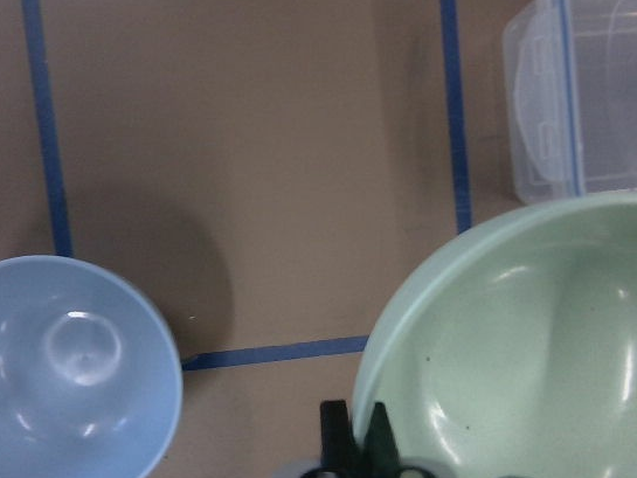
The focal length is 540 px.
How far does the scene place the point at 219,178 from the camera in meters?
0.33

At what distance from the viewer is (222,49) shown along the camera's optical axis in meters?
0.32

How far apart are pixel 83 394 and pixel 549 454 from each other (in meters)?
0.26

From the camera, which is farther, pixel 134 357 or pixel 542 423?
pixel 134 357

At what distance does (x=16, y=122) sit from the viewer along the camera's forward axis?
1.032ft

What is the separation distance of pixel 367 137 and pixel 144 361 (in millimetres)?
189

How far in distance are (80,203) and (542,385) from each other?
0.27 metres

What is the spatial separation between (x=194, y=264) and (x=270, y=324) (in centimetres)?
6.0

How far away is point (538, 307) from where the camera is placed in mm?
179

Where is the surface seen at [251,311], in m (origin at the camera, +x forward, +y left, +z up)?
(0.336, 0.041, -0.045)

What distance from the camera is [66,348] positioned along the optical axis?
32.0 cm

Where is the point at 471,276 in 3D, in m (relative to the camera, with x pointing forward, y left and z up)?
(0.172, -0.048, -0.012)

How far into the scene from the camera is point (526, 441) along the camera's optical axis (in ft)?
0.62

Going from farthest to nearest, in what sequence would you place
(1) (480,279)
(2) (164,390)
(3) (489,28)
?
(3) (489,28), (2) (164,390), (1) (480,279)

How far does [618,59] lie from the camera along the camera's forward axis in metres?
0.27

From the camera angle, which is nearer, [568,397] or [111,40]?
[568,397]

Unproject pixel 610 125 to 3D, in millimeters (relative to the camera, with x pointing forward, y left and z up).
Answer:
(266, -142, 55)

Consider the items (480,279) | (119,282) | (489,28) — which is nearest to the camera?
(480,279)

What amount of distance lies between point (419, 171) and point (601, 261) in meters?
0.17

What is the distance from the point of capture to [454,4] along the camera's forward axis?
32.7cm

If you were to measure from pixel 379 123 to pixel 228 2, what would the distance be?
4.45 inches

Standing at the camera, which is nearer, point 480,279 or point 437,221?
point 480,279

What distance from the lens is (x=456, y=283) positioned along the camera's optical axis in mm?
173
